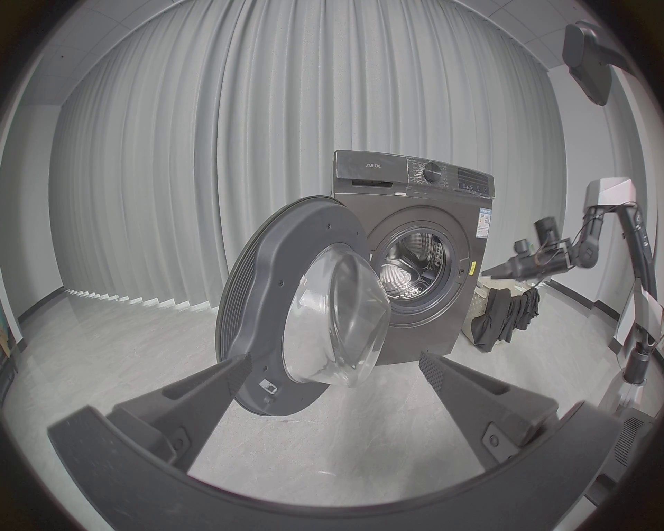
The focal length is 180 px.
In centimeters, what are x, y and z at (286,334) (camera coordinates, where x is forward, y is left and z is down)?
(24.4, 6.4, 10.0)

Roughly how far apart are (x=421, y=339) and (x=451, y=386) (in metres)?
0.754

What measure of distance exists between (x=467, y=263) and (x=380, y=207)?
1.355 feet

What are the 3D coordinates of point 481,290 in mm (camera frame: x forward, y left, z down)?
(763, -775, 131)

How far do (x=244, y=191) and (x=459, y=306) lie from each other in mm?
1231

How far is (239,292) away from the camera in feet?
0.654

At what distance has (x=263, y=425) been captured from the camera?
47.5 centimetres

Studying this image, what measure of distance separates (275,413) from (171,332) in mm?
1122

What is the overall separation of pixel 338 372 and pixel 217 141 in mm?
1213

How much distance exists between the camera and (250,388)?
0.653ft

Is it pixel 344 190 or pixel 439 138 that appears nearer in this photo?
pixel 344 190

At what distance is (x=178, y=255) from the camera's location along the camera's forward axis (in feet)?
3.314

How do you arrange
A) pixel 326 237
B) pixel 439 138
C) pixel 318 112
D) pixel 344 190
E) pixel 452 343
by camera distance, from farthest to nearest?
1. pixel 439 138
2. pixel 318 112
3. pixel 452 343
4. pixel 344 190
5. pixel 326 237

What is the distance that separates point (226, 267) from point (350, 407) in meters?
1.018

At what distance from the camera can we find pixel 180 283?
110.2cm

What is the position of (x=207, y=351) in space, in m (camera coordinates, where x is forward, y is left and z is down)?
(0.776, 0.656, 0.456)

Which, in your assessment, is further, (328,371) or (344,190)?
(344,190)

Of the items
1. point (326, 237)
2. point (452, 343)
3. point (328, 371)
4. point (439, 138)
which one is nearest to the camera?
point (328, 371)

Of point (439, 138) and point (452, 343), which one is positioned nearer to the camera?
point (452, 343)

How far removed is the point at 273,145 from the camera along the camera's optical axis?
869 millimetres

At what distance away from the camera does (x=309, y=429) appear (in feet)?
1.572

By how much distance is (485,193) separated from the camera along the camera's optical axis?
1.600 ft

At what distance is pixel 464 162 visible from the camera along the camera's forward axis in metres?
0.958
